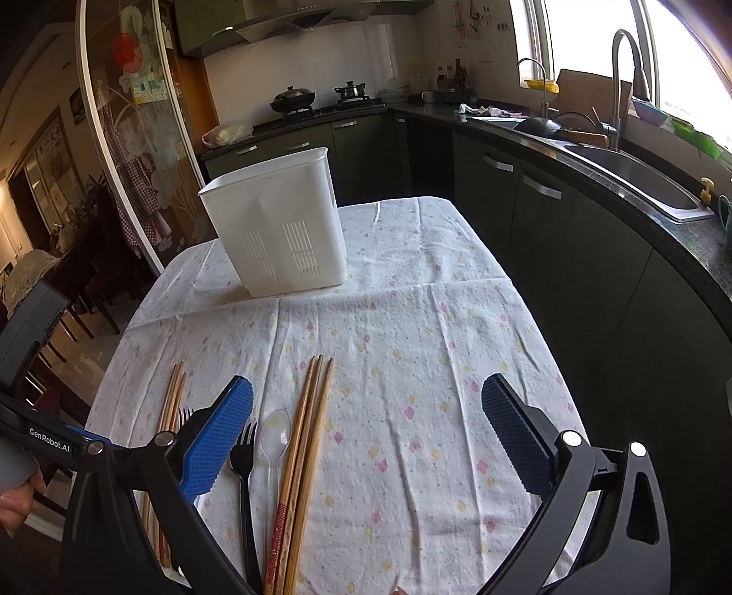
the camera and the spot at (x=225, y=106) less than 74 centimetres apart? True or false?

False

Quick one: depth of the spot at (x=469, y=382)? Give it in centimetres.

22.5 centimetres

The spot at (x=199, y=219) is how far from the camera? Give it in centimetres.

149.2 centimetres

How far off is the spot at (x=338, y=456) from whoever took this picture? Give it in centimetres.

19.9 centimetres

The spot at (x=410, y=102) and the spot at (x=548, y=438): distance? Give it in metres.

2.167 metres

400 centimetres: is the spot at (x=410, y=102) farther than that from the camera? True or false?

False

